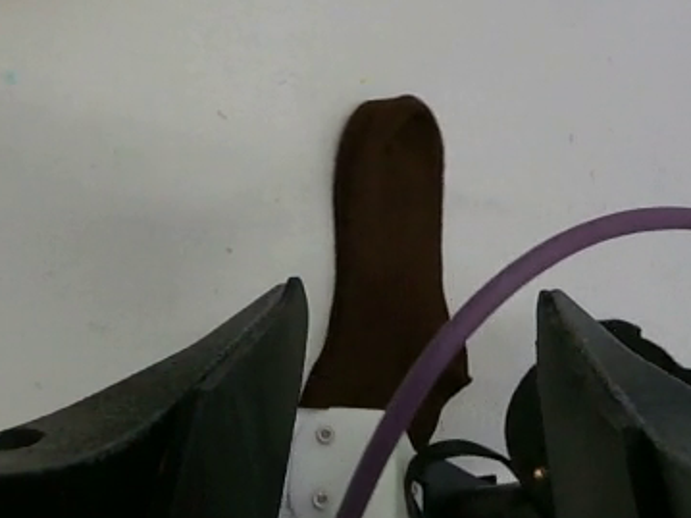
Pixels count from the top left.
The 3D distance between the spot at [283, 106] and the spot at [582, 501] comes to 37.6 cm.
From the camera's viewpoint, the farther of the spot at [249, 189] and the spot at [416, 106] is the spot at [416, 106].
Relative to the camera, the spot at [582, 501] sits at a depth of 9.8 cm.
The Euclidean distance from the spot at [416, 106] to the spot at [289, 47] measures 9.3 cm.
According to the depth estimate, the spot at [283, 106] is 44.7 cm from the camera.
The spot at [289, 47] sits 45.9 cm from the camera.
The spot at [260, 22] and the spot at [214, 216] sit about 12.6 cm from each other.
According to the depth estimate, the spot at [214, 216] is 40.9 cm from the camera.
